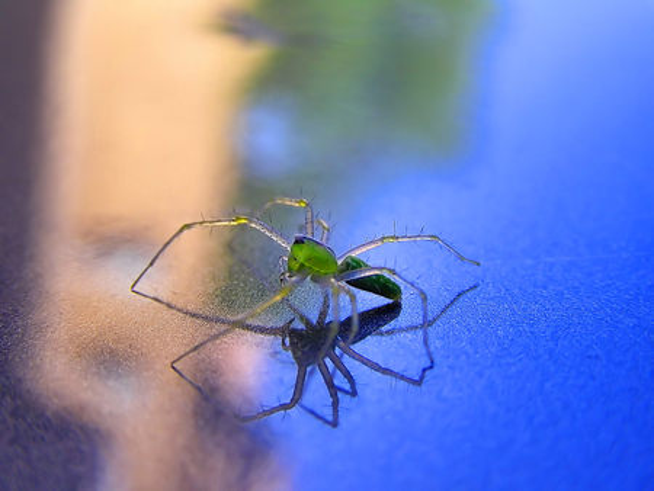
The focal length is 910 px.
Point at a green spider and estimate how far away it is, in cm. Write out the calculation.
Pixel: (317, 268)
Endpoints: (163, 244), (477, 265)
Size in pixels = √((477 − 163)² + (265 − 244)²) = 315 px
Real size ≈ 3.3 cm
Depth = focal length × real size / size in pixels = 910 × 3.3 / 315 = 9.5 cm
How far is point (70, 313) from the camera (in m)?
0.088
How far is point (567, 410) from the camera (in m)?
0.074
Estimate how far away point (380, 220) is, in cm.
10.9
